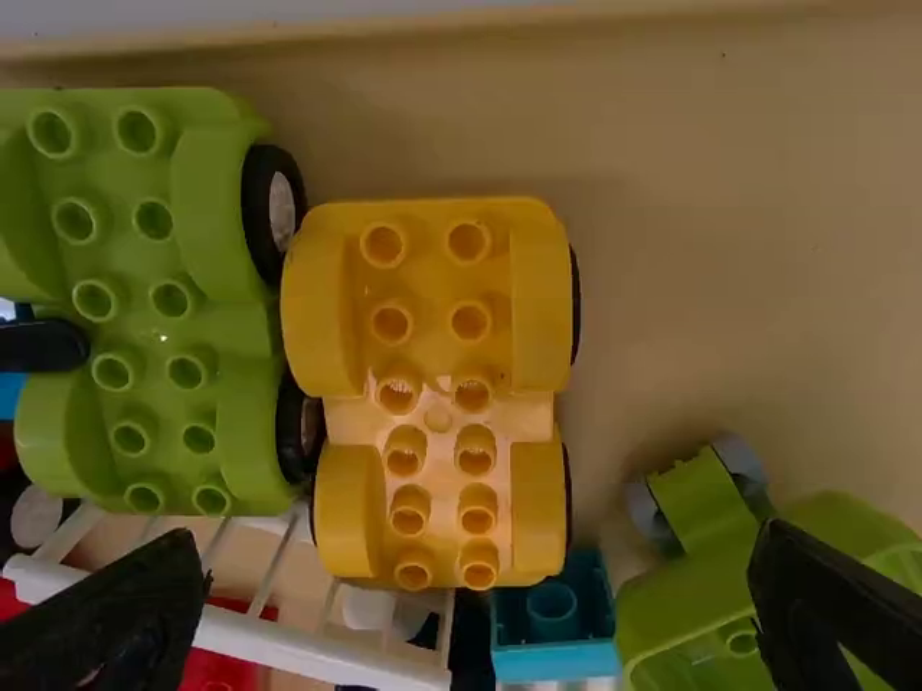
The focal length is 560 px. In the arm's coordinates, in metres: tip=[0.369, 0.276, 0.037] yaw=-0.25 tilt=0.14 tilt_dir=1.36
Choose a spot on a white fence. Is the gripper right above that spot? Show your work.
White fence: at (310, 645)
Going straight down, the gripper lands at: (476, 459)
Offset right in the image ≈ -0.037 m
Offset up in the image ≈ -0.038 m
Image right, in the arm's axes = (cos(yaw), sin(yaw)) = (cos(-0.25), sin(-0.25)) = (0.969, -0.247)
Image up, in the arm's axes = (-sin(yaw), cos(yaw)) = (0.247, 0.969)
Move = offset right × image right + offset up × image up = -0.037 × (0.969, -0.247) + (-0.038) × (0.247, 0.969) = (-0.045, -0.028) m
Target = tip + move = (0.369, 0.276) + (-0.045, -0.028) = (0.324, 0.248) m
Length of the move = √((-0.045)² + (-0.028)²) = 0.053 m
Lined up (within 0.02 m)? 0.053 ≥ 0.02, so no
